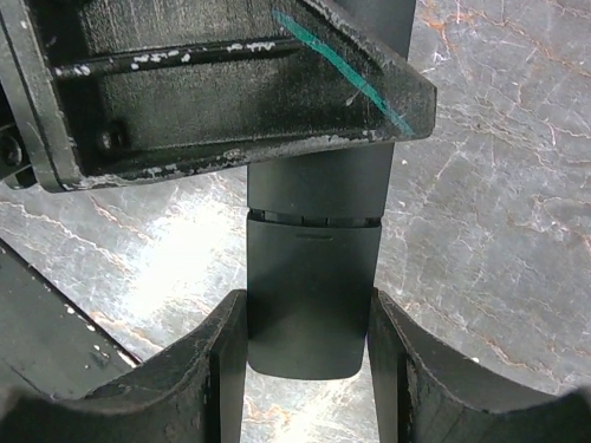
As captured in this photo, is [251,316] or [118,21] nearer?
[118,21]

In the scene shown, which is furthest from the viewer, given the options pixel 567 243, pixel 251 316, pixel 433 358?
pixel 567 243

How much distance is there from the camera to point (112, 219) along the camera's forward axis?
0.319 metres

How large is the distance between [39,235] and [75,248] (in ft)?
0.091

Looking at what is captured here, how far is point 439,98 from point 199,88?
22.4cm

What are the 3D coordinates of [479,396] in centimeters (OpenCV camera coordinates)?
(2.7, 2.6, 6.6)

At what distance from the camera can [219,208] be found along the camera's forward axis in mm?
309

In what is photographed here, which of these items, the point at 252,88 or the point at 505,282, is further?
the point at 505,282

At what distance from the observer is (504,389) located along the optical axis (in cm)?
7.0

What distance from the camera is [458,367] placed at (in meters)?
0.083

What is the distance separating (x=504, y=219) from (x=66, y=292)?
0.973ft

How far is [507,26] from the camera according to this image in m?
0.284

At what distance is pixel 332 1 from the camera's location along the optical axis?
0.316 ft

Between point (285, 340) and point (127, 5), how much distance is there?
0.096 meters

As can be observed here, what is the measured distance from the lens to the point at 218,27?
9.8 cm

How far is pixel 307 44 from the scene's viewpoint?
0.327 feet

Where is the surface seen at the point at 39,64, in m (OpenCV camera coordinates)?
(-0.047, -0.029, 0.087)

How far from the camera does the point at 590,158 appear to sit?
0.278 m

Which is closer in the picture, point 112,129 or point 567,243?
point 112,129

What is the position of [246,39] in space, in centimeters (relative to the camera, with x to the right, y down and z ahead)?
(-1.0, -3.8, 9.8)

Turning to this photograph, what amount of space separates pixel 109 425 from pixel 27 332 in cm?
33.4

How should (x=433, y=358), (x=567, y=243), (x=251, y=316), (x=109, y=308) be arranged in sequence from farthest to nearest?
(x=109, y=308) > (x=567, y=243) > (x=251, y=316) > (x=433, y=358)

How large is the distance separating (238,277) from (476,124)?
18.1cm
